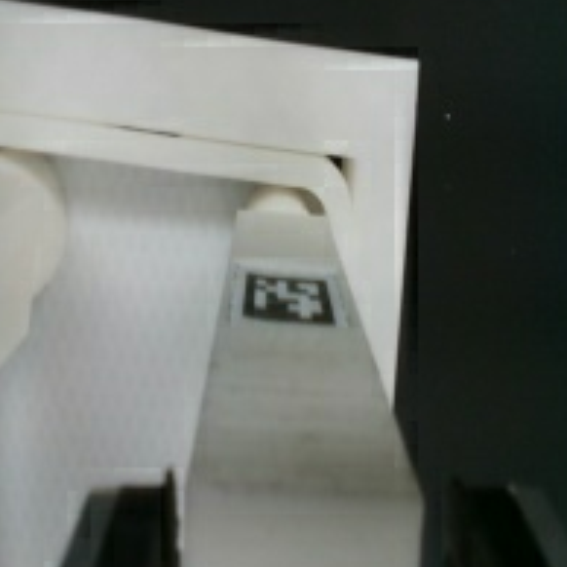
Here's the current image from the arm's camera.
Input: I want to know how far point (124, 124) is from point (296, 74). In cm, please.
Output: Approximately 6.0 cm
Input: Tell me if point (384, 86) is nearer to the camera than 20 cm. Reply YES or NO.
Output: YES
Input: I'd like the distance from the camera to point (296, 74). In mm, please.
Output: Approximately 159 mm
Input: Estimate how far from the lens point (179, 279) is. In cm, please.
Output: Approximately 19.4 cm
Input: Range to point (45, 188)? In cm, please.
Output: Approximately 17.0 cm
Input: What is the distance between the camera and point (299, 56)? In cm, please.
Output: Approximately 15.8 cm
